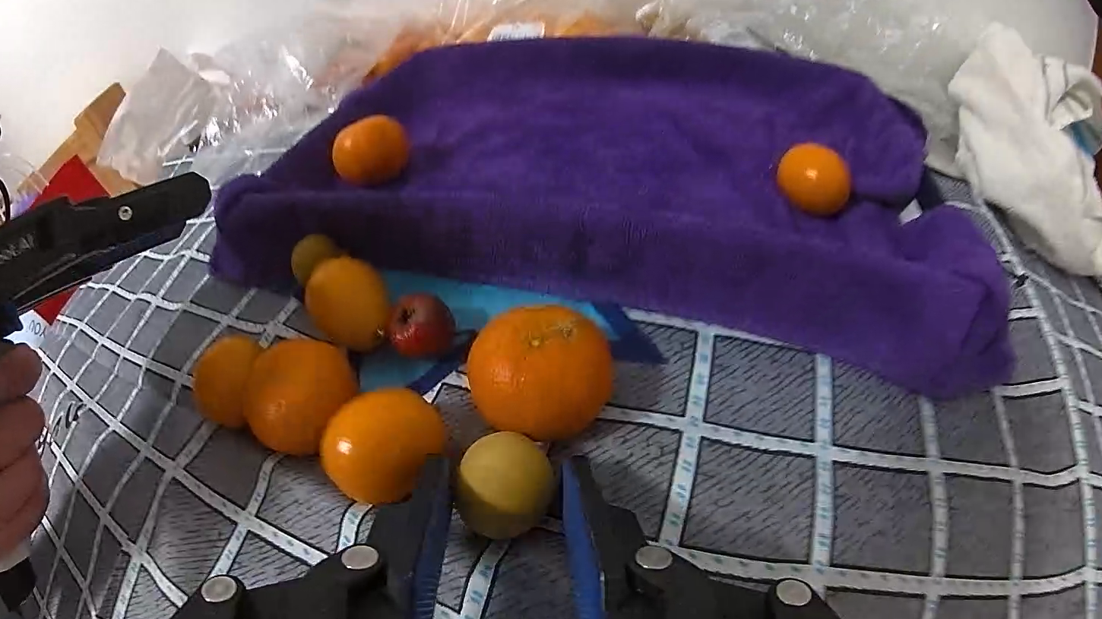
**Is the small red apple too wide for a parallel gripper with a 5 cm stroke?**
no

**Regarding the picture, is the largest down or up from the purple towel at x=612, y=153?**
down

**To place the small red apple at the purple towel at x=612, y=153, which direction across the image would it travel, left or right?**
right

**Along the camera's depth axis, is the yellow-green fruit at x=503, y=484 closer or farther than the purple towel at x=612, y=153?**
closer

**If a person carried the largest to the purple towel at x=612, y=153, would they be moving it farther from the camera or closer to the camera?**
farther

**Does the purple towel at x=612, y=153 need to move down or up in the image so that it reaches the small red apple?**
down

